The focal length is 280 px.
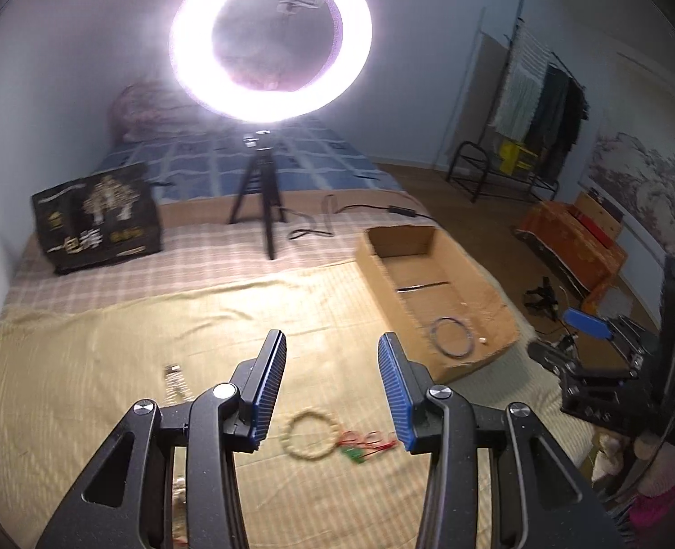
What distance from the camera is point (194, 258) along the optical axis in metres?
0.400

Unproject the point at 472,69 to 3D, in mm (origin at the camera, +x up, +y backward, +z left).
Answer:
(1579, -1525, -1066)

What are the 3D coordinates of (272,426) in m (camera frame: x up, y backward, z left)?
(-0.157, -0.250, 0.066)

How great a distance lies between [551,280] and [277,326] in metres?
1.605

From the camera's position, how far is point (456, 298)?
445 millimetres

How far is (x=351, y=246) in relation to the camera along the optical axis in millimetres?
505

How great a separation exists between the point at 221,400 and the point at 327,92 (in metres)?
0.407

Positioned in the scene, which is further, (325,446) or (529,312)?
(529,312)

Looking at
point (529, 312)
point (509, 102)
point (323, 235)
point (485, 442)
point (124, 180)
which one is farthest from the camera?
point (509, 102)

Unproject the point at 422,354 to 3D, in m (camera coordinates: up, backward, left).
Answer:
(-0.094, -0.304, -0.099)

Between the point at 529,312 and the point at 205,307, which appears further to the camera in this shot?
the point at 529,312

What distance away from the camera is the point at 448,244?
47.2cm

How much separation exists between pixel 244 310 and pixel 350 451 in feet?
0.718

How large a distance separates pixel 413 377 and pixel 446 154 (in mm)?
2401

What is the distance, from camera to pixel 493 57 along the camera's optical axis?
4.780 ft

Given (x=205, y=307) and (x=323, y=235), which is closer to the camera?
(x=205, y=307)

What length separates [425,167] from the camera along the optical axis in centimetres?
208.7

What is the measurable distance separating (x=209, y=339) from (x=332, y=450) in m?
0.193

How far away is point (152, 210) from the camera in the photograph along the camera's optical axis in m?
0.356

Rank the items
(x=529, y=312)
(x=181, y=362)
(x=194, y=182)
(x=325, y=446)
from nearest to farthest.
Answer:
(x=325, y=446), (x=181, y=362), (x=194, y=182), (x=529, y=312)

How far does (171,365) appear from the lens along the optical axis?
0.267 meters

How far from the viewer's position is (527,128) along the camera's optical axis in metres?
1.591

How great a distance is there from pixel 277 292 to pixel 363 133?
167.2cm
